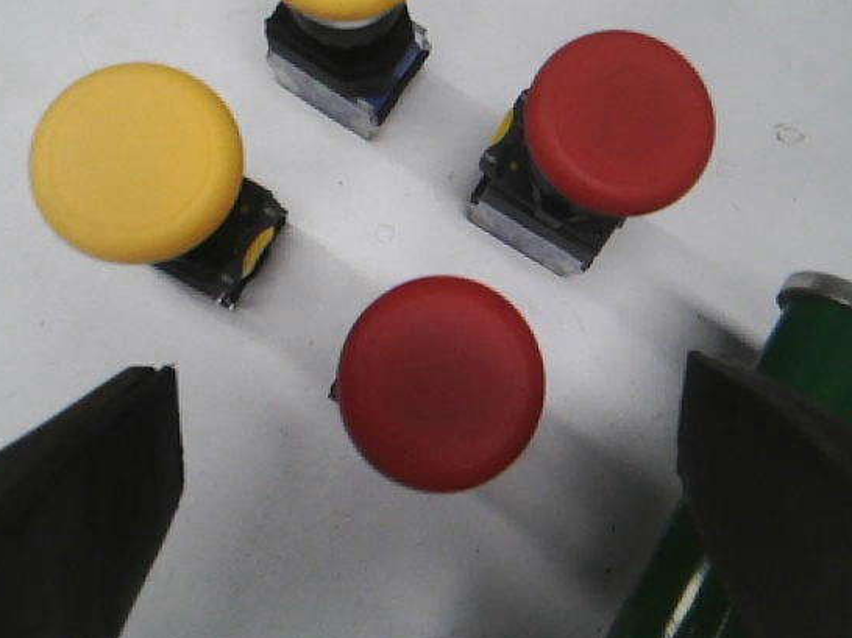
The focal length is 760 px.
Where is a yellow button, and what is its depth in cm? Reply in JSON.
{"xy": [136, 163], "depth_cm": 14.1}
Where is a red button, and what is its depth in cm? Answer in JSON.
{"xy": [440, 365], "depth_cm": 13.9}
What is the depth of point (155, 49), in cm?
22.5
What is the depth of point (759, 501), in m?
0.09
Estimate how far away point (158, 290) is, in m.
0.21
